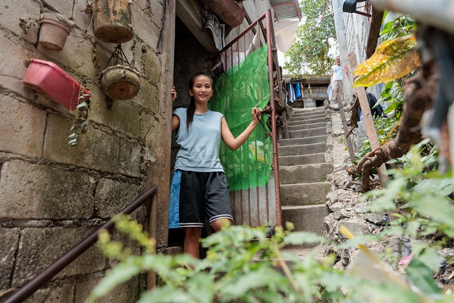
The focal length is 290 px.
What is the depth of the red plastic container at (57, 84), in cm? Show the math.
Edge pixels: (29, 61), (91, 96)
Physical span ≈ 32.7 cm
Span in pixels = √((91 − 29)² + (96 − 61)²) = 71 px
Depth = focal length × physical span ÷ span in pixels = 290 × 32.7 ÷ 71 = 133.6 cm
